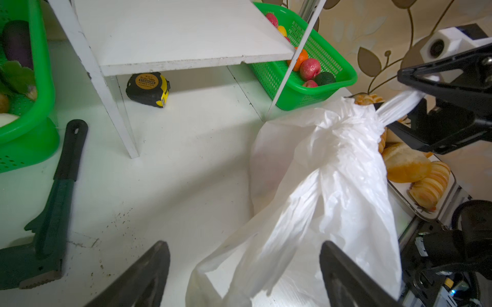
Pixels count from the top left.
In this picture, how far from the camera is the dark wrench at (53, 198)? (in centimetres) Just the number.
22.4
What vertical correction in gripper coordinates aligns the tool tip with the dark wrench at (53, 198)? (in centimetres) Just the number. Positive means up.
-6.2
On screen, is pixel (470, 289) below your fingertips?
yes
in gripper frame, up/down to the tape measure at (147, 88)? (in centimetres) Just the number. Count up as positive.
4.3
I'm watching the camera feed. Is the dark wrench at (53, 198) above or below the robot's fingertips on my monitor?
above
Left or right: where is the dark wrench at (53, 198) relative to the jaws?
left
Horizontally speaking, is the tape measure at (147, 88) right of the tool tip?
no
